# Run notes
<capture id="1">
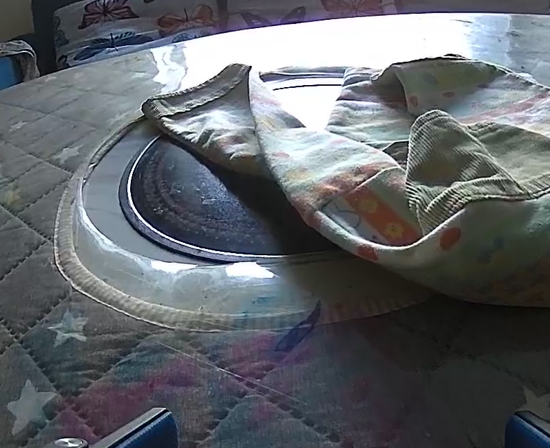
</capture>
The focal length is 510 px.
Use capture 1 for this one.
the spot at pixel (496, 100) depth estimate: 35.0 cm
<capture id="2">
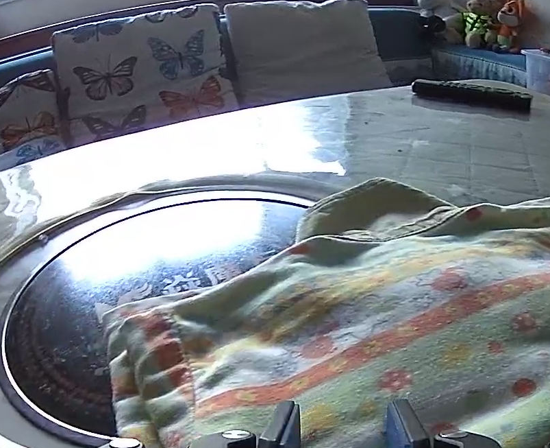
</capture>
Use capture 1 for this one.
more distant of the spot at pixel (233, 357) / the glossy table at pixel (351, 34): the glossy table at pixel (351, 34)
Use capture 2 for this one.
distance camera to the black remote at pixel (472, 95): 62.7 cm
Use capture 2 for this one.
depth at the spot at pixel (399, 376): 17.5 cm
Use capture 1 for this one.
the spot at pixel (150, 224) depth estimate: 28.4 cm
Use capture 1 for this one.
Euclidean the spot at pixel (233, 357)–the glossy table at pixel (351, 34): 45.9 cm
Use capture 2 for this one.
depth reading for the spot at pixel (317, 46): 187.4 cm
